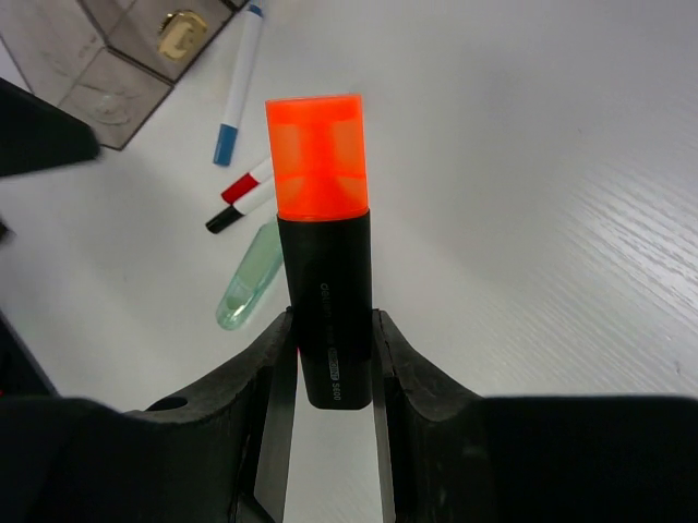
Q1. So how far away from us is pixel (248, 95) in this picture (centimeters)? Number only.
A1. 32.8

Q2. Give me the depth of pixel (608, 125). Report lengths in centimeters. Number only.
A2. 23.9

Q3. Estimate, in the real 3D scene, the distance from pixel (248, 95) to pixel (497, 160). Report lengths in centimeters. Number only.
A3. 19.3

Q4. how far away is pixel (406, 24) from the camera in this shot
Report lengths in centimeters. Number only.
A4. 28.4

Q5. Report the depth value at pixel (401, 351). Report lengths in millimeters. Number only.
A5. 103

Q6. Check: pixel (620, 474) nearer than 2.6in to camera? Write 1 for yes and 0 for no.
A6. 1

